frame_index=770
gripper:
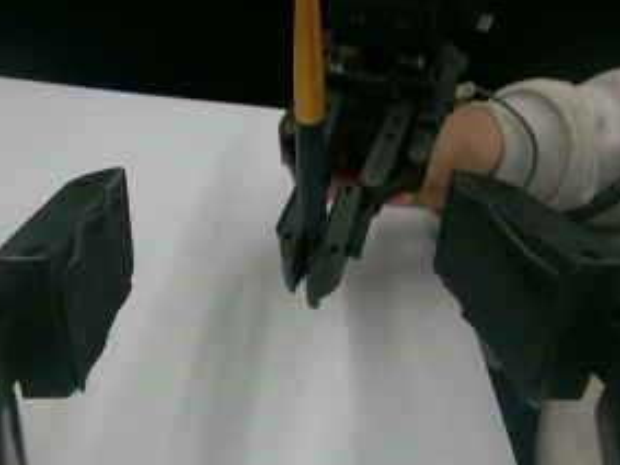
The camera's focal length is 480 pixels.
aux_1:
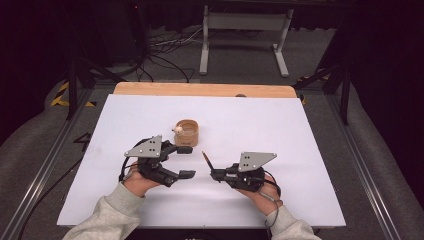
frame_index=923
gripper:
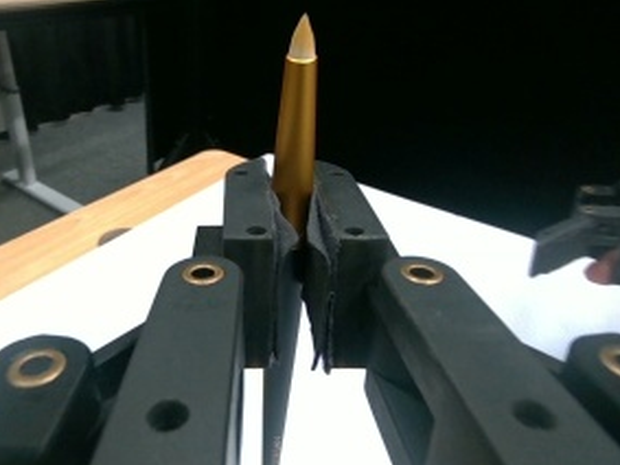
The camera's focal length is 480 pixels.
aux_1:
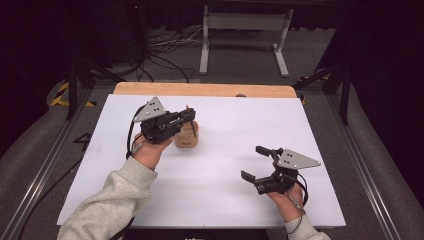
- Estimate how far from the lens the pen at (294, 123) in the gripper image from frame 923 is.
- 9.8 cm
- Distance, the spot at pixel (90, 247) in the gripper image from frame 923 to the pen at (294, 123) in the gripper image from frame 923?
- 41.7 cm
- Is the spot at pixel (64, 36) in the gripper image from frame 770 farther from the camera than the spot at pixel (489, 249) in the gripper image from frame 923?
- Yes
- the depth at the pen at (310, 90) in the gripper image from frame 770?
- 12.2 cm
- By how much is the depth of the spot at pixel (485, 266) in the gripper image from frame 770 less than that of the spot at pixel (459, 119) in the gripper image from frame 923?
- 84.9 cm
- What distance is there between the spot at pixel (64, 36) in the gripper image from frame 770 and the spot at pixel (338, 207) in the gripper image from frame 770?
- 104.1 cm
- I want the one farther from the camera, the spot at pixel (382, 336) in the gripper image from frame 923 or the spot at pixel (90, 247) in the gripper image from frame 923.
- The spot at pixel (90, 247) in the gripper image from frame 923
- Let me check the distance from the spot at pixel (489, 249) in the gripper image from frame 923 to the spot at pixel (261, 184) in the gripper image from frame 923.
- 45.7 cm
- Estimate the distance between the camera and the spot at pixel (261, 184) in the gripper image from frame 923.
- 10.2 cm
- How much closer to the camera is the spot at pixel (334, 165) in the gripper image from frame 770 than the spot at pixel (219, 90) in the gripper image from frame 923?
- 108.3 cm
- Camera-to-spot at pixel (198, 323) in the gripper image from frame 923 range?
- 6.4 cm
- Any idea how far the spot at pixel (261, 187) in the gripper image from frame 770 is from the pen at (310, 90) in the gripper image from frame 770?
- 28.5 cm
